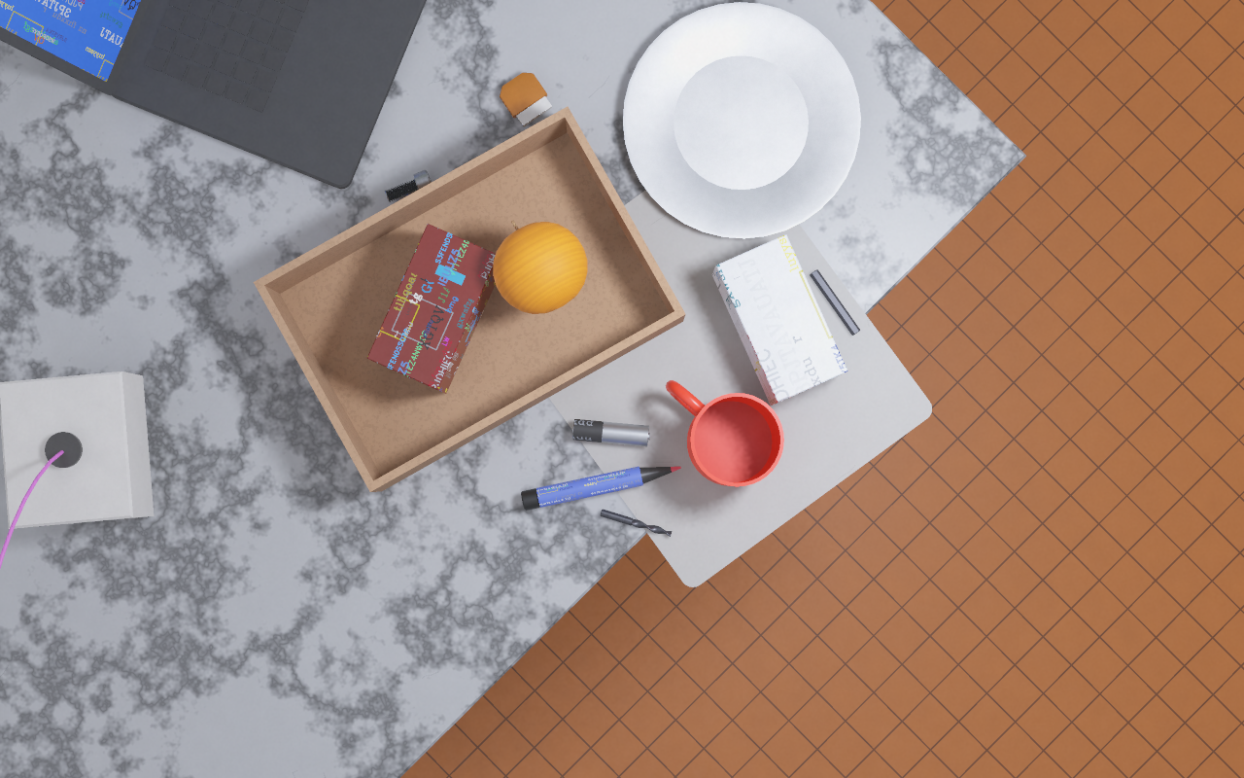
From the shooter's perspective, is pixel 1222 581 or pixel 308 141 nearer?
pixel 308 141

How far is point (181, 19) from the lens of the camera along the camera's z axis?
1.663m

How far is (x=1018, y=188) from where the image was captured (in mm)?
2615

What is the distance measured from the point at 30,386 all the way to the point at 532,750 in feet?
3.831

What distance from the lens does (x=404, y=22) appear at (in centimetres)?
166.3

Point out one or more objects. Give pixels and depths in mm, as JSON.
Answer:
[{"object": "bolt", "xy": [409, 186], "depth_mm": 1655}]

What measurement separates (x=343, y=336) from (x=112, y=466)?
0.735 feet

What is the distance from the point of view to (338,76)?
65.40 inches

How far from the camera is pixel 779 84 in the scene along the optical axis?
1.667m

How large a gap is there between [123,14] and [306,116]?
0.178 m

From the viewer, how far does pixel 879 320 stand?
2607mm

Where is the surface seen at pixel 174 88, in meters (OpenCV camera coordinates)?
(-0.389, -0.262, 1.661)

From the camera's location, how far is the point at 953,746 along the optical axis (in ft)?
8.464

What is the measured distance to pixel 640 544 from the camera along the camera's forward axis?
2.593 m

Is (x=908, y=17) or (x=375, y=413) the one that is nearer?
(x=375, y=413)

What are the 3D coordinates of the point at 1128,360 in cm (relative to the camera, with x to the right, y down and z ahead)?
(69.1, -3.9, 260.4)

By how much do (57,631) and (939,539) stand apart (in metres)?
1.316

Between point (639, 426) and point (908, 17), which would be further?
point (908, 17)
